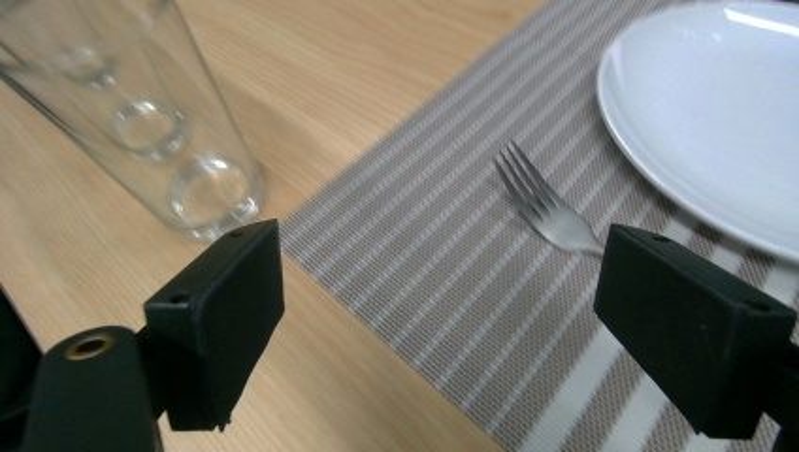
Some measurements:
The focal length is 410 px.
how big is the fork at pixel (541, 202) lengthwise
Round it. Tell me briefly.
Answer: About 7 cm.
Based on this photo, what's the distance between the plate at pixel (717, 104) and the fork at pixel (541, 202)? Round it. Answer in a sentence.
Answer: I get 13 cm.
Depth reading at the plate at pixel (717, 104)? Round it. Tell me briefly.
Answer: Looks like 24 cm.
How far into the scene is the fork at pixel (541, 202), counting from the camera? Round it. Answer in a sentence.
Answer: That's 21 cm.
